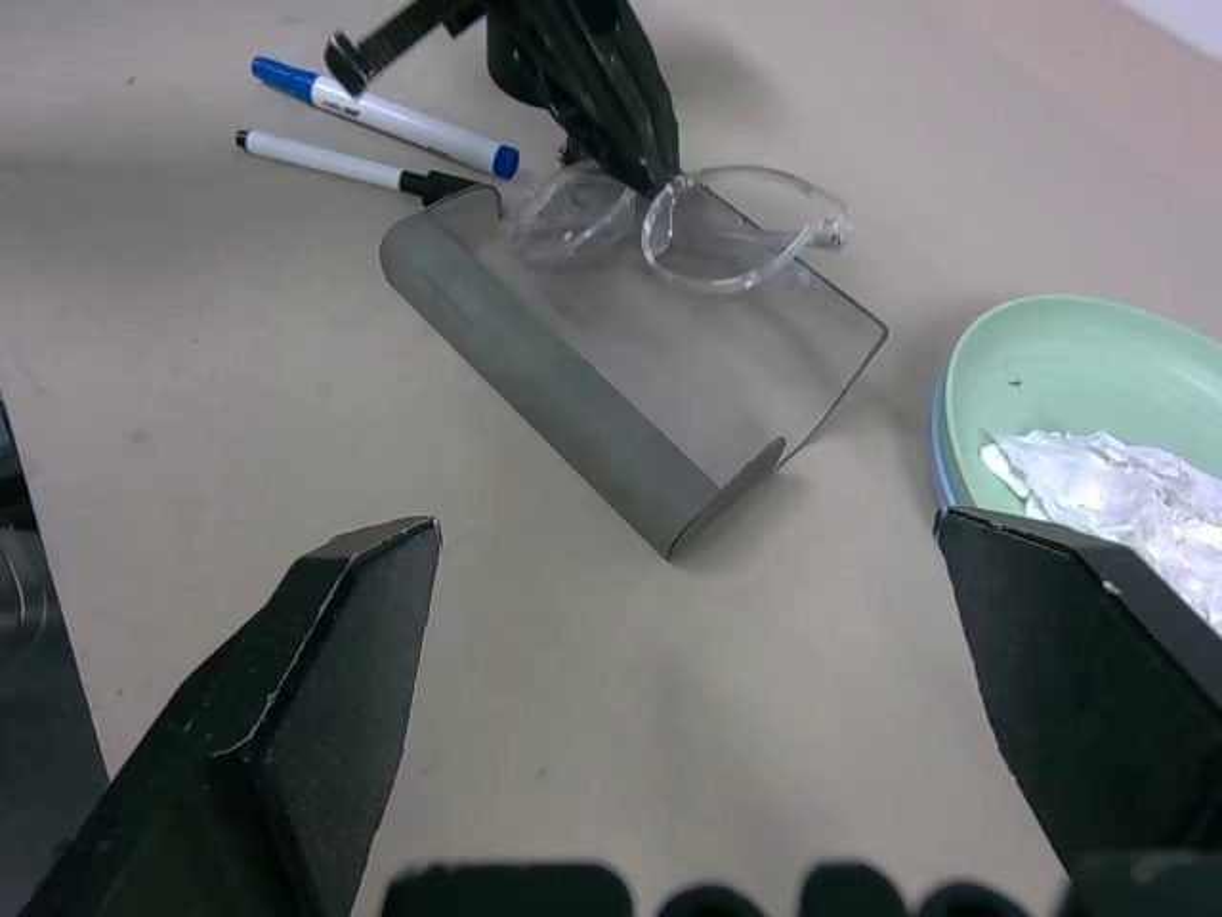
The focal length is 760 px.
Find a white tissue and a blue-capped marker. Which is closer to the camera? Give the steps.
White tissue: pixel (1138, 497), depth ≈ 26.8 cm
Blue-capped marker: pixel (312, 86), depth ≈ 31.9 cm
Comparison: 26.8 < 31.9
Closer to the camera: white tissue
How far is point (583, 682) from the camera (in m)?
0.212
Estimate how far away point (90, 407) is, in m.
0.234
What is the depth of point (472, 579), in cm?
22.3
